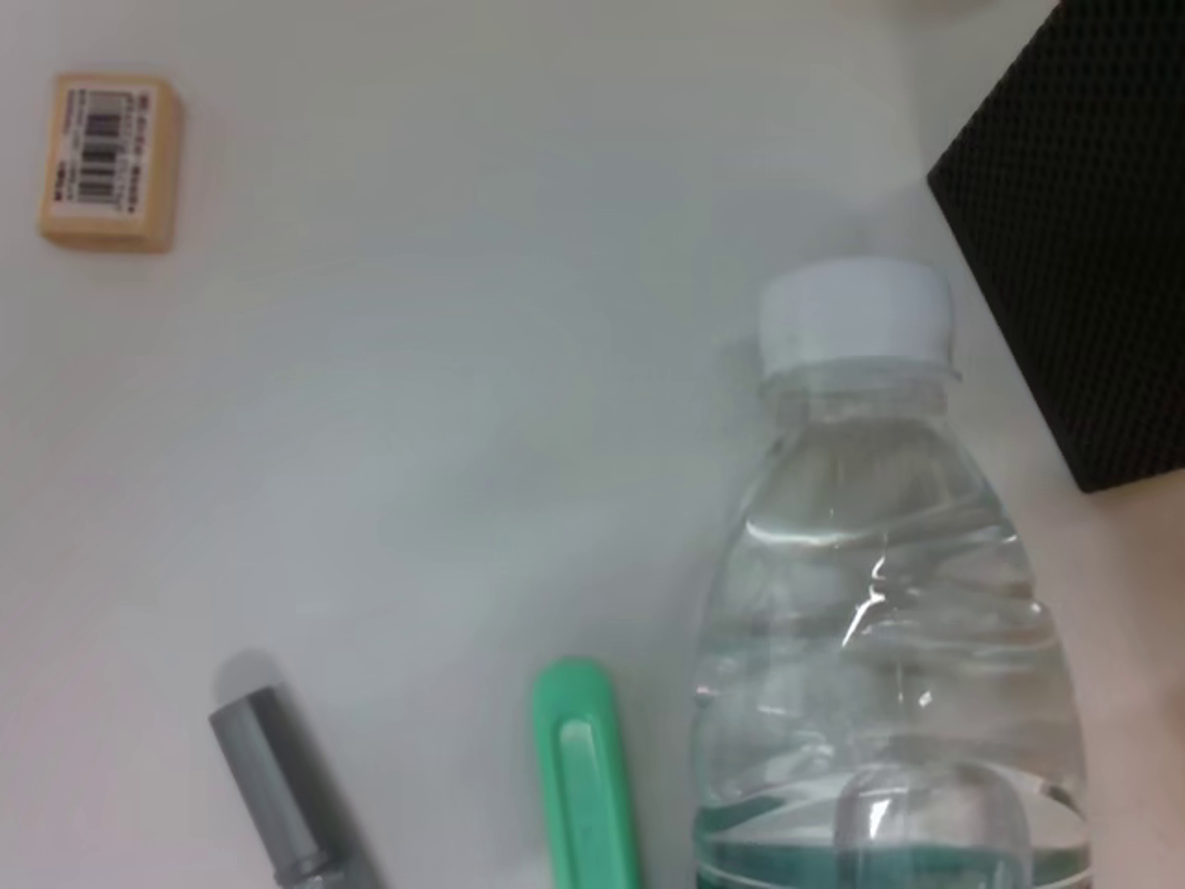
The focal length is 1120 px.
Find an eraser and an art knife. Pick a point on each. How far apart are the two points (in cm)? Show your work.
Eraser: at (112, 156), depth ~ 21.4 cm
Art knife: at (589, 780), depth ~ 20.1 cm
Offset across the image ~ 14.6 cm
Depth offset = 21.4 - 20.1 = 1.3 cm
Total distance = sqrt(offset across the image**2 + depth offset**2) = sqrt(14.6**2 + 1.3**2) = 14.7 cm
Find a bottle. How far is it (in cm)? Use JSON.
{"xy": [887, 613], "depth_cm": 18.5}
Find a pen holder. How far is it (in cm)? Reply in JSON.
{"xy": [1084, 278], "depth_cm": 18.5}
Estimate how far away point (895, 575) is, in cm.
18.8
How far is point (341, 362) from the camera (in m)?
0.22
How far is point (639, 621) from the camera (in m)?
0.21
